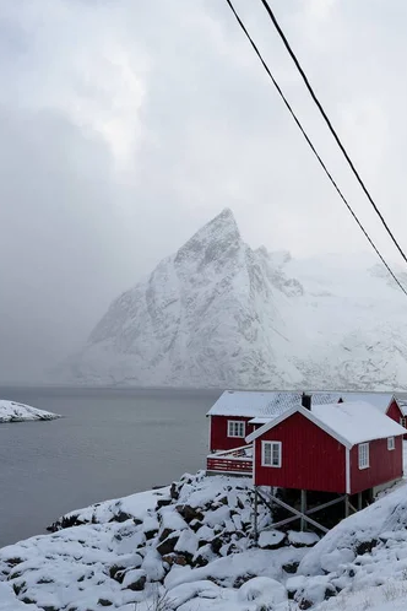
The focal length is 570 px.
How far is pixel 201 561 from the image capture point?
2779 centimetres

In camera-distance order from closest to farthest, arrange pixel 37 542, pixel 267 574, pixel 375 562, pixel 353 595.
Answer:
pixel 353 595, pixel 375 562, pixel 267 574, pixel 37 542

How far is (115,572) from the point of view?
2759 cm

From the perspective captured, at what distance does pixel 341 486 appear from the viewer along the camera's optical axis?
28771 mm

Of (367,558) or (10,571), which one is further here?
(10,571)

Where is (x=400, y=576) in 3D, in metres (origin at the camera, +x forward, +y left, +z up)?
(12.97, -4.48, -6.17)

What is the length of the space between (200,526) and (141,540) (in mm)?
3400

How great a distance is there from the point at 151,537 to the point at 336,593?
1901 cm

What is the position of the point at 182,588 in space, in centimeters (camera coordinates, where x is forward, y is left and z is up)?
(2096, 77, -1029)

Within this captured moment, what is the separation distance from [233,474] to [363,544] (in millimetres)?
18286

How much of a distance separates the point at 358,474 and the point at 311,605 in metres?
16.3

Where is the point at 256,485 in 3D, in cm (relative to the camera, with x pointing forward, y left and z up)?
(3087, -289, -974)

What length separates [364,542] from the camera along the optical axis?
18.2 metres

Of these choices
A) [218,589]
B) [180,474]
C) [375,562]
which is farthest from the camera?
[180,474]

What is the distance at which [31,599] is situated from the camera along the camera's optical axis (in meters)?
23.8

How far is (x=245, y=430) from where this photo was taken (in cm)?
4394

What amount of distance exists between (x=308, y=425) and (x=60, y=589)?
1408 centimetres

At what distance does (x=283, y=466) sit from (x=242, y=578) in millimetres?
6840

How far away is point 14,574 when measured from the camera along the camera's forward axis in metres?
26.4

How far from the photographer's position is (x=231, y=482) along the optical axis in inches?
1358

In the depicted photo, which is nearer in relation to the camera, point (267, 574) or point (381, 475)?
point (267, 574)

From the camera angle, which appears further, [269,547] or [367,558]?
[269,547]

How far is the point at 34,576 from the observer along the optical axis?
26.0 meters
